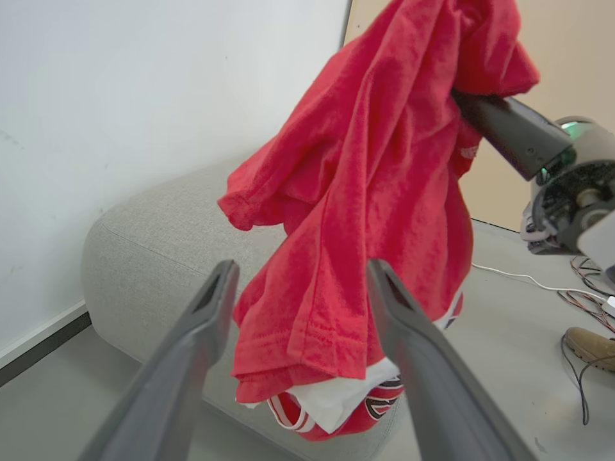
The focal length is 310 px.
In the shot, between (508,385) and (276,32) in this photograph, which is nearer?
(508,385)

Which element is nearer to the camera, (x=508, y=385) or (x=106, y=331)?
(x=106, y=331)

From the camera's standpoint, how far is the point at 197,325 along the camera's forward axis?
0.08 meters

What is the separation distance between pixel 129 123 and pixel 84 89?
11.2 cm

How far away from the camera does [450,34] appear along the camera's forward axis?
0.502ft

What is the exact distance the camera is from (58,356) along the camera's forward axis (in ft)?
1.98

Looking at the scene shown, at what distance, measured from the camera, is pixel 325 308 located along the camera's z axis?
14.2 cm

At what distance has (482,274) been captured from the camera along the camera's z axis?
118.0cm

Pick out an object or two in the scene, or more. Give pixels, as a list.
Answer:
- clothing (371,192)

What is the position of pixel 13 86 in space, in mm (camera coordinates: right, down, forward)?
(-428, -212, 427)

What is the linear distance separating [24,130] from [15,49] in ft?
0.37

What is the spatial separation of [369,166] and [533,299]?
4.029ft

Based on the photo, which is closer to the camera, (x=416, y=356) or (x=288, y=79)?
(x=416, y=356)

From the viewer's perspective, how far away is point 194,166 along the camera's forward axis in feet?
2.81

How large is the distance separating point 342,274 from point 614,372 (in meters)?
1.16

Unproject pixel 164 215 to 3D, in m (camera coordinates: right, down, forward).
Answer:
(-0.226, -0.024, 0.488)

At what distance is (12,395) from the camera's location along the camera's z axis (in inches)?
20.34

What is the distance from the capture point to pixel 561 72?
3.585 feet
